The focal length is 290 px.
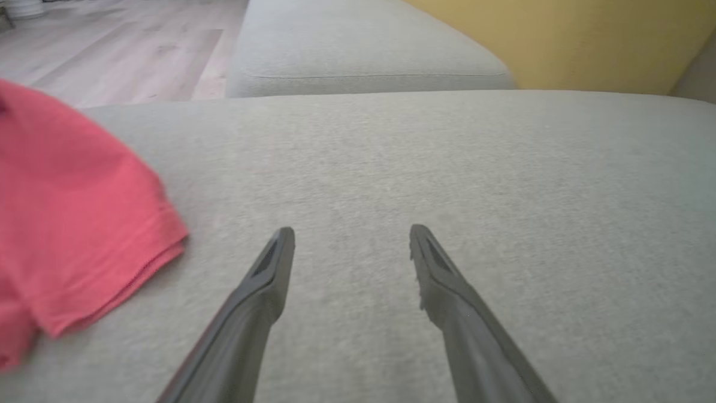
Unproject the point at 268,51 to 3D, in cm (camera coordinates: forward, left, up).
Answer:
(51.3, 15.8, 26.3)

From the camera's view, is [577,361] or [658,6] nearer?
[577,361]

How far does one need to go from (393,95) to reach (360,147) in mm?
134

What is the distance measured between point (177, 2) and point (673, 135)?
3446 millimetres

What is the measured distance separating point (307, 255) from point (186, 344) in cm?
6.7

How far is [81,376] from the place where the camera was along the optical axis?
0.109 m

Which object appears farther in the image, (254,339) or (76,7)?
(76,7)

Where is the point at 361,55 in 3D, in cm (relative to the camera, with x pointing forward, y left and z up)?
(52.1, -0.6, 25.7)

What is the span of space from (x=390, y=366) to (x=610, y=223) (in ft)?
0.561

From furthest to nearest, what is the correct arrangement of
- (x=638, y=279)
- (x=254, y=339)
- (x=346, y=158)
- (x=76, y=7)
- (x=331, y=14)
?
(x=76, y=7), (x=331, y=14), (x=346, y=158), (x=638, y=279), (x=254, y=339)

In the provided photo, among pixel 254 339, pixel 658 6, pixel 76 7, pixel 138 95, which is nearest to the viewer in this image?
pixel 254 339

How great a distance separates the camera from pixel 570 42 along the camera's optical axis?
0.519 metres

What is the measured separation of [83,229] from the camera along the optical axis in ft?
0.444

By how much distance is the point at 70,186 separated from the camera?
0.145 m

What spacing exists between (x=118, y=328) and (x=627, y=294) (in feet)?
0.821

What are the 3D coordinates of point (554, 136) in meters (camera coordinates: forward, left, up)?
(0.266, -0.177, 0.059)

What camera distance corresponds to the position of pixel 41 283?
0.381 ft

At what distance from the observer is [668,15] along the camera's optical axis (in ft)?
1.534

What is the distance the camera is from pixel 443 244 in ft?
0.545

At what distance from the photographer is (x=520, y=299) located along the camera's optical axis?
0.145 meters

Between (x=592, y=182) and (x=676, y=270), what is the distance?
0.077 m

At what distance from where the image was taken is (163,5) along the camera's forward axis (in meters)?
2.446

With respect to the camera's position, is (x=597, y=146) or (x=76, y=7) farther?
(x=76, y=7)
